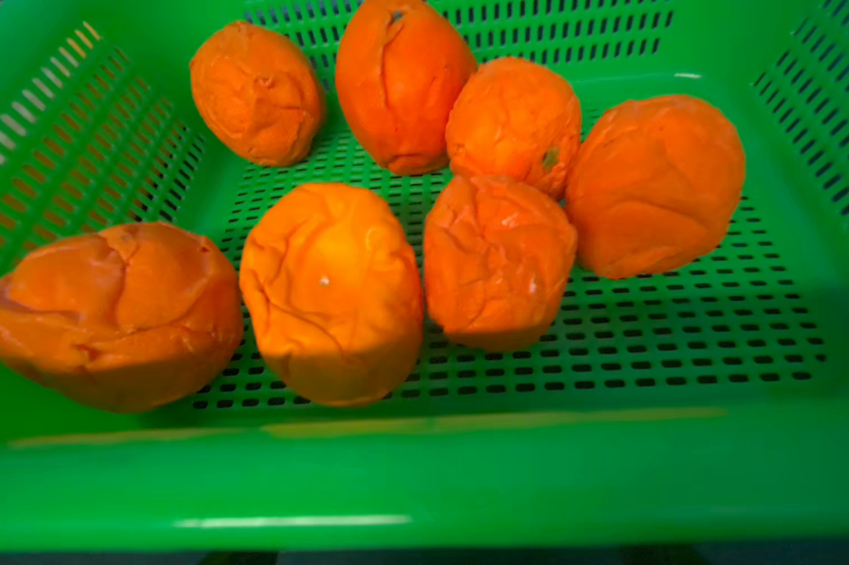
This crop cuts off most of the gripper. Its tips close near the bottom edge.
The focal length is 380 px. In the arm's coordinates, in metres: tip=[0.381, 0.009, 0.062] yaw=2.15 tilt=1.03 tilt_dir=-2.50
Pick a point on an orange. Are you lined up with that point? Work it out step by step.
Orange: pixel (111, 317)
Where the gripper would land if lowered straight down: (442, 534)
Error right in the picture ≈ -0.106 m
Error up in the picture ≈ 0.056 m
Picture right, in the arm's axes = (cos(yaw), sin(yaw)) = (cos(2.15), sin(2.15)) = (-0.547, 0.837)
Picture up, in the arm's axes = (-sin(yaw), cos(yaw)) = (-0.837, -0.547)
Move = error right · picture right + error up · picture up = -0.106 · (-0.547, 0.837) + 0.056 · (-0.837, -0.547) = (0.011, -0.119) m
Goal = tip + move = (0.381, 0.009) + (0.011, -0.119) = (0.392, -0.110) m
Length of the move = √(0.011² + (-0.119)²) = 0.120 m
Lined up (within 0.02 m)? 0.120 ≥ 0.02, so no
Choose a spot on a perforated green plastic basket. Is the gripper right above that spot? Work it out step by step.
Perforated green plastic basket: pixel (805, 349)
Where the gripper would land if lowered straight down: (442, 534)
Error right in the picture ≈ 0.141 m
Error up in the picture ≈ 0.063 m
Picture right, in the arm's axes = (cos(yaw), sin(yaw)) = (cos(2.15), sin(2.15)) = (-0.547, 0.837)
Picture up, in the arm's axes = (-sin(yaw), cos(yaw)) = (-0.837, -0.547)
Move = error right · picture right + error up · picture up = 0.141 · (-0.547, 0.837) + 0.063 · (-0.837, -0.547) = (-0.130, 0.084) m
Goal = tip + move = (0.381, 0.009) + (-0.130, 0.084) = (0.251, 0.093) m
Length of the move = √((-0.130)² + 0.084²) = 0.155 m
Lined up (within 0.02 m)? 0.155 ≥ 0.02, so no
